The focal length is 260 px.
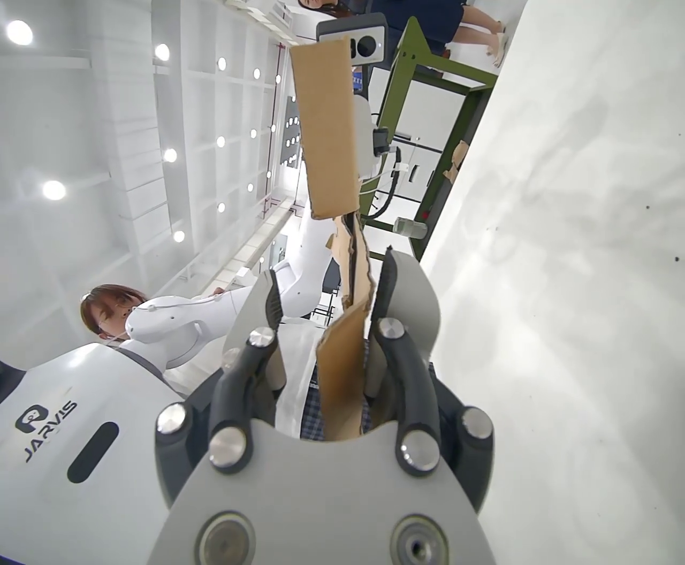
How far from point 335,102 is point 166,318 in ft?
1.703

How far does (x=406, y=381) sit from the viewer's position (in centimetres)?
7.1

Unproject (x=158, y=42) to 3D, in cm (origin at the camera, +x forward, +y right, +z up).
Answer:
(336.5, -250.5, 330.5)

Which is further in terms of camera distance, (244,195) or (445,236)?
(244,195)

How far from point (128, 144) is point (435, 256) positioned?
4.517 metres

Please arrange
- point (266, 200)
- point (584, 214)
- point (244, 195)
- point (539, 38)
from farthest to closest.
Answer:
point (266, 200) → point (244, 195) → point (539, 38) → point (584, 214)

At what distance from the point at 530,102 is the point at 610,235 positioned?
0.789ft

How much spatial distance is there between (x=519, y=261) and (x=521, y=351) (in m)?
0.103

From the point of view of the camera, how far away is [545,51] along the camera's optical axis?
0.991ft

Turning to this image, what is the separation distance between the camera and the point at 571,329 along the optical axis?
0.210 m

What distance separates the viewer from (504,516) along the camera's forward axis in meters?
0.226

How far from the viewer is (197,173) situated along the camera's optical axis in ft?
14.938

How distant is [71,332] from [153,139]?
2960mm

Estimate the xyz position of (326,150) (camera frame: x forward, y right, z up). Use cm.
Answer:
(9.8, -0.3, 4.7)

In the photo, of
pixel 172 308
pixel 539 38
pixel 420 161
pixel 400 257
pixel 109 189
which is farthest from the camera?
pixel 109 189

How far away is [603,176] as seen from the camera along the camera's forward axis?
0.203 meters

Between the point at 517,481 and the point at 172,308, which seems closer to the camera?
the point at 517,481

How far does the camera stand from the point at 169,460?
0.059 metres

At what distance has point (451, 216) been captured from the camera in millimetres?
492

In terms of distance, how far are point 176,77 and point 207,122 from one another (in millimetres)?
838

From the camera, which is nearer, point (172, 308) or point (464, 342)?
point (464, 342)

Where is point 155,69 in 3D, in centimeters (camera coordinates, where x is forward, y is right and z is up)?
(343.6, -256.2, 291.7)

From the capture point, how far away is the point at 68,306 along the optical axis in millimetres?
3167
